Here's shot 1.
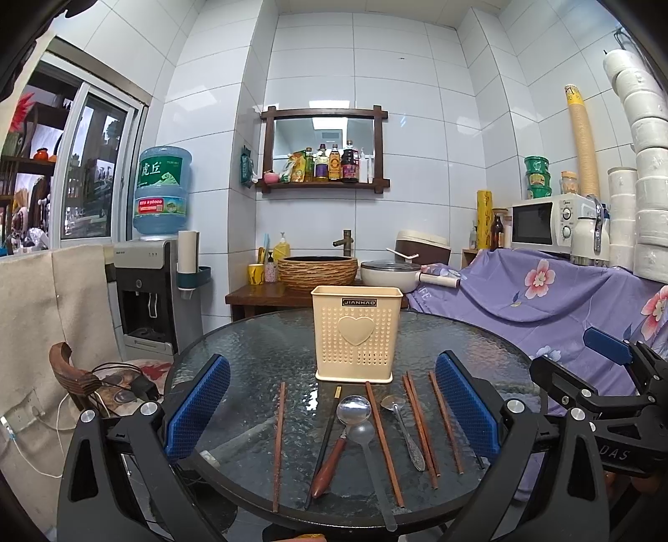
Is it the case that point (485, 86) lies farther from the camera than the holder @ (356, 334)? Yes
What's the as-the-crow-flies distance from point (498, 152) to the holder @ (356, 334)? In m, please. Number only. 1.6
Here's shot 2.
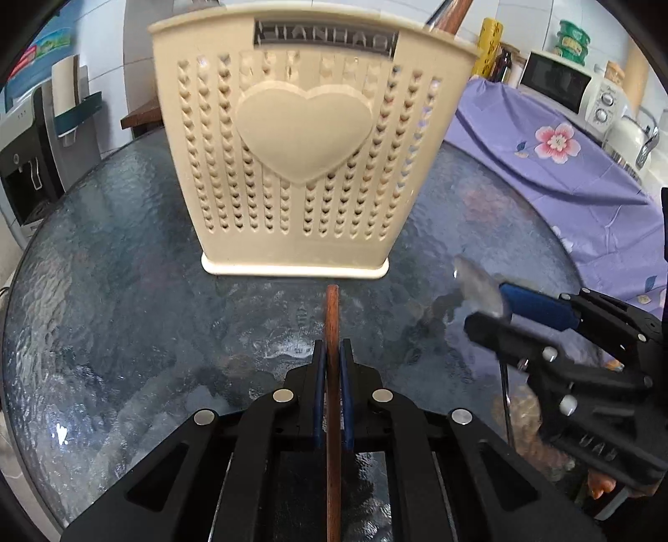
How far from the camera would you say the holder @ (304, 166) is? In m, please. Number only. 0.1
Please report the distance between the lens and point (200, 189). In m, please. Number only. 0.1
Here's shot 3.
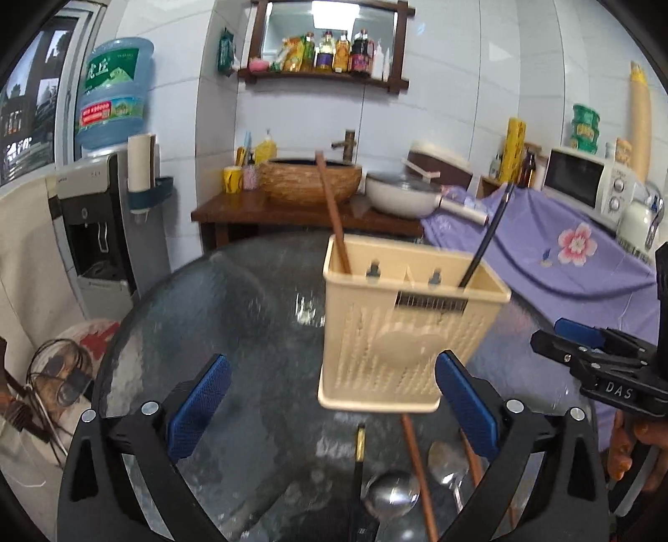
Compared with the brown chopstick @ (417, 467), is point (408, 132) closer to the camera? No
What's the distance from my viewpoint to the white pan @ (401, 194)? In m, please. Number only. 0.8
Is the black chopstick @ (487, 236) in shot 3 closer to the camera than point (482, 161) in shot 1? Yes
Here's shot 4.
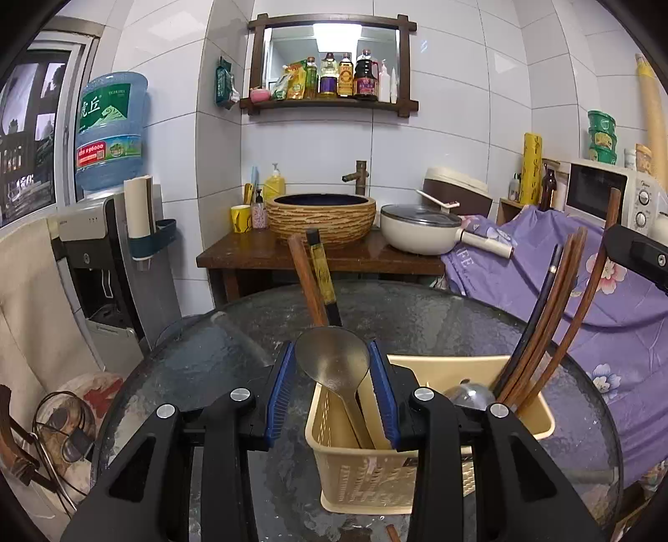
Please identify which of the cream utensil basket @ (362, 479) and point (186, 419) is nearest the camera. point (186, 419)
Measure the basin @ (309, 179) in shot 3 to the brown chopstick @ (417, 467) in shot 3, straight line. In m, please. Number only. 0.8
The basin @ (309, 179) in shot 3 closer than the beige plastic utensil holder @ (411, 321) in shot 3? No
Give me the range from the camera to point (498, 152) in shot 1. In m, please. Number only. 1.2
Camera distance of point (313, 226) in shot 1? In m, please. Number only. 1.5
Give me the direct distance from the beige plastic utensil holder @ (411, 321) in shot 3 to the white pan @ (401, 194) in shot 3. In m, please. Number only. 0.7
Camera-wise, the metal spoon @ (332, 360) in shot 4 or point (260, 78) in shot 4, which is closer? metal spoon @ (332, 360) in shot 4
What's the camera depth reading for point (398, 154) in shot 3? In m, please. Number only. 1.1
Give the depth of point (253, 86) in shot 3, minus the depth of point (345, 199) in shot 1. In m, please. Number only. -0.5
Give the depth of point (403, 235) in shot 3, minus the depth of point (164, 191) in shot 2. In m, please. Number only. 0.6
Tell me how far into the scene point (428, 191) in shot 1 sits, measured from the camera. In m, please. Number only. 1.4
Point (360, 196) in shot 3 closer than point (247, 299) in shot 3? No
